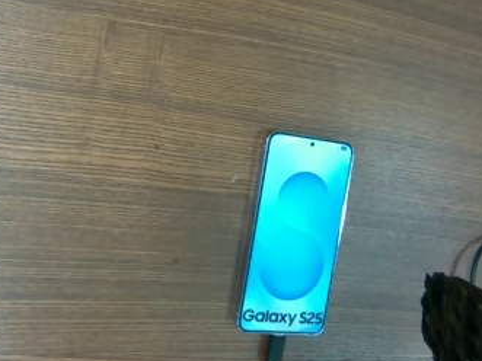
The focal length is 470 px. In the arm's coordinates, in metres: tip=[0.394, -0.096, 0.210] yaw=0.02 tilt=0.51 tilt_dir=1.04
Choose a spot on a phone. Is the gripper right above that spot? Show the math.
Phone: at (306, 160)
Where the gripper would land: (112, 172)
Error right in the image ~ 0.136 m
Error up in the image ~ 0.006 m
Image right, in the arm's axes = (cos(yaw), sin(yaw)) = (cos(0.02), sin(0.02)) = (1.000, 0.020)
Image up, in the arm's axes = (-sin(yaw), cos(yaw)) = (-0.020, 1.000)
Move = error right * image right + error up * image up = 0.136 * (1.000, 0.020) + 0.006 * (-0.020, 1.000) = (0.136, 0.009) m
New position = tip + move = (0.394, -0.096) + (0.136, 0.009) = (0.530, -0.087) m
Length of the move = sqrt(0.136**2 + 0.009**2) = 0.136 m
Lined up (within 0.02 m)? 0.136 >= 0.02, so no
